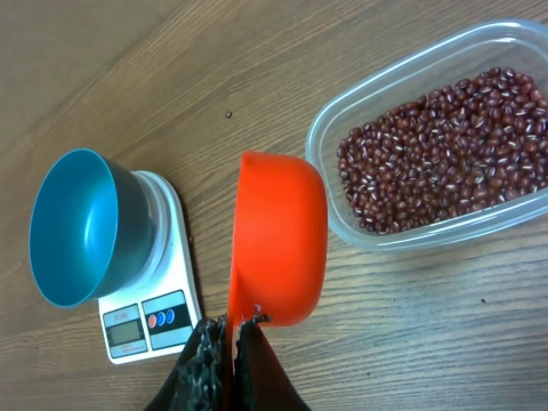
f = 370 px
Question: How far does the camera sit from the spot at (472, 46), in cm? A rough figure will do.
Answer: Somewhere near 24cm.

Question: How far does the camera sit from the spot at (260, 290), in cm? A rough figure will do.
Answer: Somewhere near 10cm.

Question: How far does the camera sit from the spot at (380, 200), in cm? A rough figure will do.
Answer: Somewhere near 27cm.

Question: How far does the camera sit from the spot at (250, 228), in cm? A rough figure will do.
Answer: Somewhere near 10cm.

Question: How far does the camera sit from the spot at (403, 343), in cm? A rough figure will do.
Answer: Somewhere near 29cm.

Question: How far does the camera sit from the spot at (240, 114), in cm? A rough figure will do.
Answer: Somewhere near 41cm.

